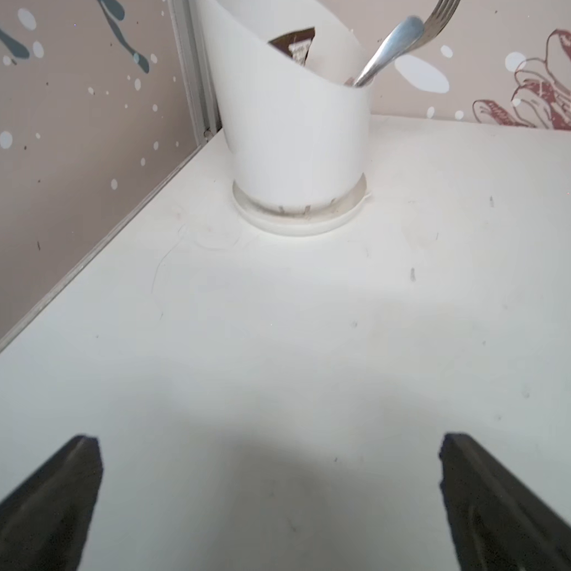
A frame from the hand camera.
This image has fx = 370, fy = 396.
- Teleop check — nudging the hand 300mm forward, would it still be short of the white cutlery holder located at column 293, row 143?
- nope
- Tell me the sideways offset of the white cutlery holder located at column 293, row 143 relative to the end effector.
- right: 1.4cm
